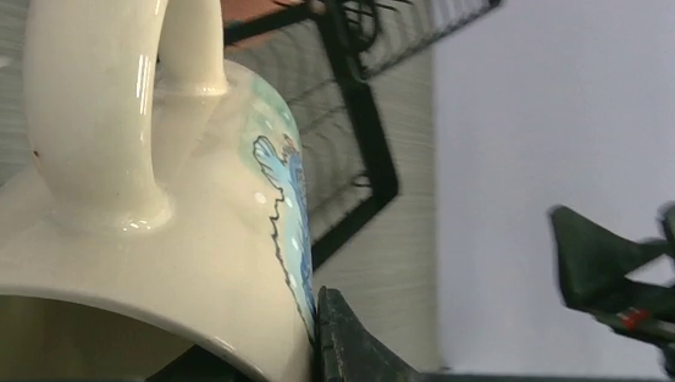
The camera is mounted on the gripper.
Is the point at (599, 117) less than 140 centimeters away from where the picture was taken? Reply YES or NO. YES
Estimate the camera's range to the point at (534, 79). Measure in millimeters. ~854 millimeters
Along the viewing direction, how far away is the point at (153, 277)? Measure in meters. ~0.08 meters
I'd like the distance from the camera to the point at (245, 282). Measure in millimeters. ~97 millimeters
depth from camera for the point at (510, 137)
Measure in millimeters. ~871 millimeters
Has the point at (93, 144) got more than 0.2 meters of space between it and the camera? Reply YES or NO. NO
